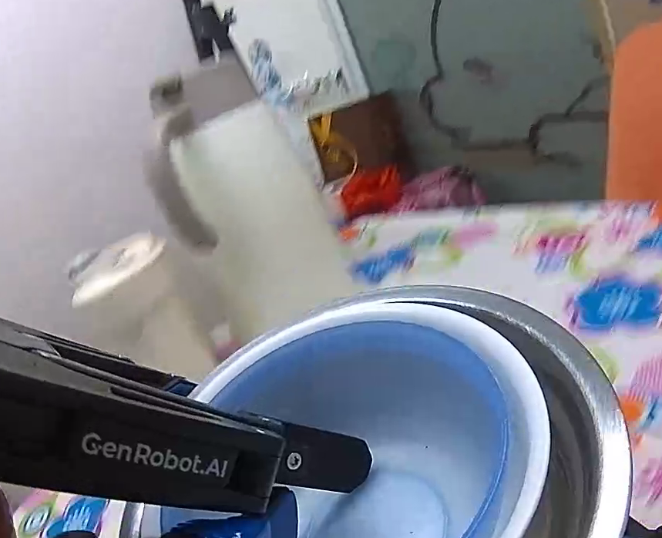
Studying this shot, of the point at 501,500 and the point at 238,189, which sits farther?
the point at 238,189

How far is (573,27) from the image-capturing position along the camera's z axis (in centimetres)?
132.2

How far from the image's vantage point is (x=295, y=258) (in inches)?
19.33

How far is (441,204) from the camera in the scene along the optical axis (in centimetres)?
155.1

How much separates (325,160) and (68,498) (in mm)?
1529

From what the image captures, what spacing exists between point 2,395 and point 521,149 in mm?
1683

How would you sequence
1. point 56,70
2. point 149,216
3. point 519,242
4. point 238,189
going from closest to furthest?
1. point 238,189
2. point 519,242
3. point 56,70
4. point 149,216

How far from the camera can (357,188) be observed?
1.67m

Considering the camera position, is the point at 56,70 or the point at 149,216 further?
the point at 149,216

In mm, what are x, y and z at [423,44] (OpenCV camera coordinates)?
(254, -693, 1655)

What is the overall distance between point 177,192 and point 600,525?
386 mm

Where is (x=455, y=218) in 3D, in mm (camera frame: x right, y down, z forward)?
(141, -59, 647)

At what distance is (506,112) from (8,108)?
135.9 cm

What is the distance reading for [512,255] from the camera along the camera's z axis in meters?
0.51

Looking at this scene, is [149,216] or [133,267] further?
[149,216]

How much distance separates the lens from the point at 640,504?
0.727 feet

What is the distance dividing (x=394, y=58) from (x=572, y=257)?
1447 mm

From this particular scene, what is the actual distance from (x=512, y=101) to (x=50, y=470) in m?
1.66

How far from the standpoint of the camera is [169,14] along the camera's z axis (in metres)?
0.72

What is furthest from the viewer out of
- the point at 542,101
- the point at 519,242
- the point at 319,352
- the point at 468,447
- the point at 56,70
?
the point at 542,101

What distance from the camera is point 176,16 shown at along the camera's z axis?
72.8cm

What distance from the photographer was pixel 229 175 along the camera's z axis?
45.5 centimetres

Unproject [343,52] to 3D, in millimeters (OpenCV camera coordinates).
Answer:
(18, -741, 1874)
